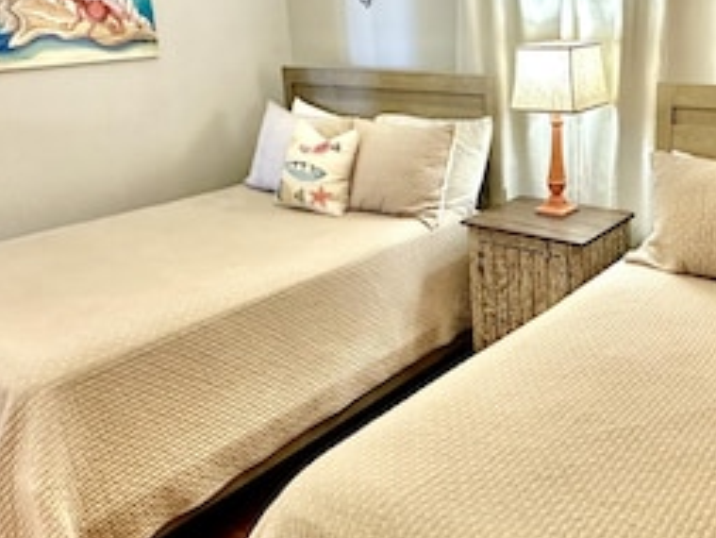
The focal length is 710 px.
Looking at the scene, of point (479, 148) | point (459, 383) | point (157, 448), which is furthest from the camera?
point (479, 148)

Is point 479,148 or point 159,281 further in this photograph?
point 479,148

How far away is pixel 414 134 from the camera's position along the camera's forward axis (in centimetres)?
282

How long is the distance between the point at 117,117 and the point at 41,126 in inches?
11.7

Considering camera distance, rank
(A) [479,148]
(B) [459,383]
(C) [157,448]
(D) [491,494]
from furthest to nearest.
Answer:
(A) [479,148] > (C) [157,448] > (B) [459,383] > (D) [491,494]

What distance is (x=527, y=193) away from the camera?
2.92m

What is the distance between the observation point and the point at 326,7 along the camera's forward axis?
3.58 m

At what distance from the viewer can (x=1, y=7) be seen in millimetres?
3007

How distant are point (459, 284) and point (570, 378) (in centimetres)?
134

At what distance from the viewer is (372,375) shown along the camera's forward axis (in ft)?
8.41

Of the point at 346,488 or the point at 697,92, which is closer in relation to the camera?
the point at 346,488

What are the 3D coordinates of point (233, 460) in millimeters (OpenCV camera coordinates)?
(-312, 528, 2252)

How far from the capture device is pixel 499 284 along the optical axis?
2.59 m

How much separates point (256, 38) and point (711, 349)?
2.91 meters

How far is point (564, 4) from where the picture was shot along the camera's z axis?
251 centimetres

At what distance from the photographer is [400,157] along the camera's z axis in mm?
2814

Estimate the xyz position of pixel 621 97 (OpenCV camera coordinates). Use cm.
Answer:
(99, -64, 248)

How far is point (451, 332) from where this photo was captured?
2.84m

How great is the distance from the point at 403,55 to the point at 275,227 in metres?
1.06

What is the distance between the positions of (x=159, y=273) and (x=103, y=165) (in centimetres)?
114

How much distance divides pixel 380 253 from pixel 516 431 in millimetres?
1276

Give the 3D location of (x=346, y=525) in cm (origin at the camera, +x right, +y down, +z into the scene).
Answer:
(0, 40, 123)

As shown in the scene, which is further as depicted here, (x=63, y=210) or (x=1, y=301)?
(x=63, y=210)
